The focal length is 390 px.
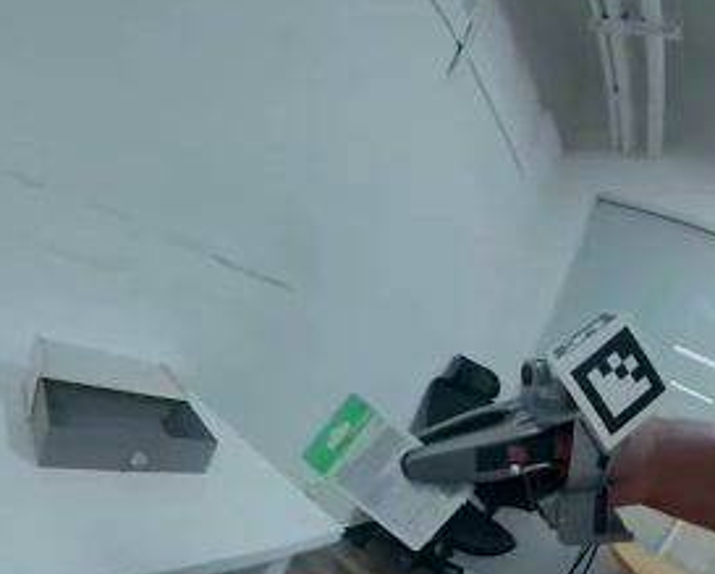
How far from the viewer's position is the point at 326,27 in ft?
3.180

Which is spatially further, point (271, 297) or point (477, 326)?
point (477, 326)

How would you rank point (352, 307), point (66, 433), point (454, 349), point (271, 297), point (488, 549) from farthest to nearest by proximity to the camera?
point (454, 349)
point (488, 549)
point (352, 307)
point (271, 297)
point (66, 433)

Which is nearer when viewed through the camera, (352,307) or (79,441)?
(79,441)

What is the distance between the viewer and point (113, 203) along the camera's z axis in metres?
0.699

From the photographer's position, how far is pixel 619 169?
86.40 inches

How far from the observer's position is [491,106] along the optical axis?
1620 mm

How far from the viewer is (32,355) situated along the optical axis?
46.9cm

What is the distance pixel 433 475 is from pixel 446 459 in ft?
0.053

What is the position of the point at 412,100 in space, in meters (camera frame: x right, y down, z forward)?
(0.181, -0.590, 1.267)

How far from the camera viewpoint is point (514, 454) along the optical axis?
10.03 inches

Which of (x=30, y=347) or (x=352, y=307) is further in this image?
(x=352, y=307)

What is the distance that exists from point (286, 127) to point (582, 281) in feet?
6.189

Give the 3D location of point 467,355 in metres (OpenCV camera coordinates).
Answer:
(0.593, 0.346, 2.097)

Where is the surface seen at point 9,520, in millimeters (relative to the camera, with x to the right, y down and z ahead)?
(-308, 192, 224)

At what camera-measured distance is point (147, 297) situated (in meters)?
0.787

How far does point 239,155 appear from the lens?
885mm

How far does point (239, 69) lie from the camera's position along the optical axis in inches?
32.79

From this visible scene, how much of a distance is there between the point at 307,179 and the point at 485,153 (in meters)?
0.943

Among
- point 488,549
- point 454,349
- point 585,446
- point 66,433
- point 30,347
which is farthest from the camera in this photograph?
point 454,349

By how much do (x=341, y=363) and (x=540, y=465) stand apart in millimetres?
1117

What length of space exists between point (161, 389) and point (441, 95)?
1289 millimetres

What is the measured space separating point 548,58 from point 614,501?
7.534ft
